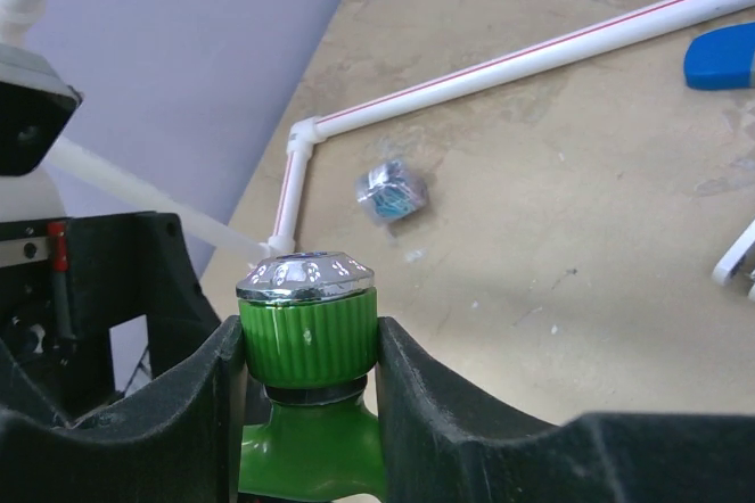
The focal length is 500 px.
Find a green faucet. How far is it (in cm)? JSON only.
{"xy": [311, 461], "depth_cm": 13.4}
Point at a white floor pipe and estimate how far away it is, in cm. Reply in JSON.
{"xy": [516, 68], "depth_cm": 47.0}
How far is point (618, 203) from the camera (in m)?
0.388
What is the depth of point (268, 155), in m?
0.714
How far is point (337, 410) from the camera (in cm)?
13.2
